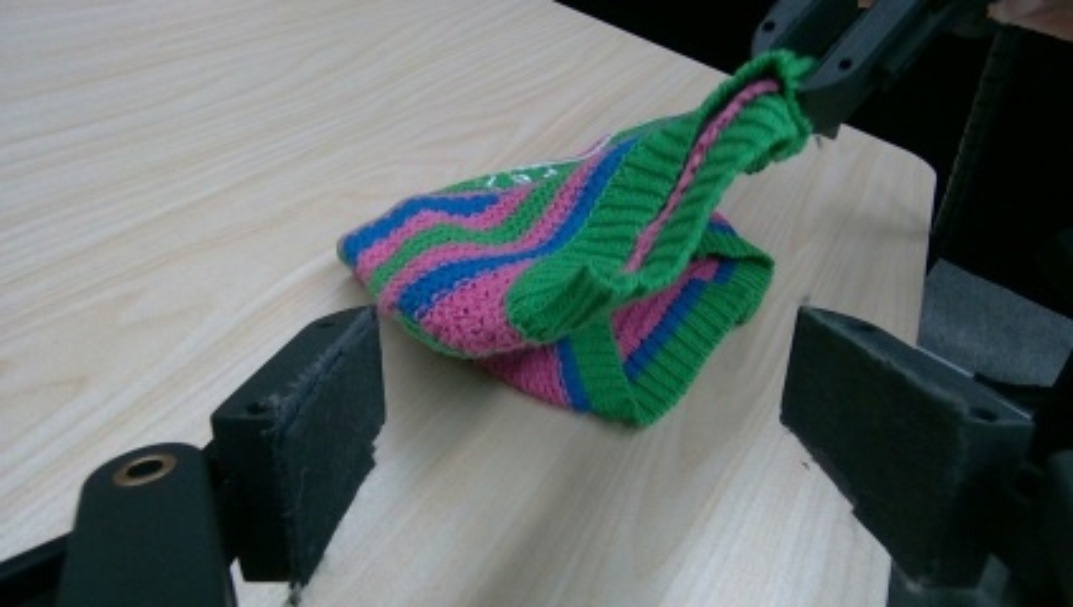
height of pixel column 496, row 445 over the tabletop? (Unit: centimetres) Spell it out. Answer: zero centimetres
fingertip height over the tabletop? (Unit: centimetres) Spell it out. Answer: eight centimetres
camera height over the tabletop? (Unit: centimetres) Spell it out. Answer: sixteen centimetres
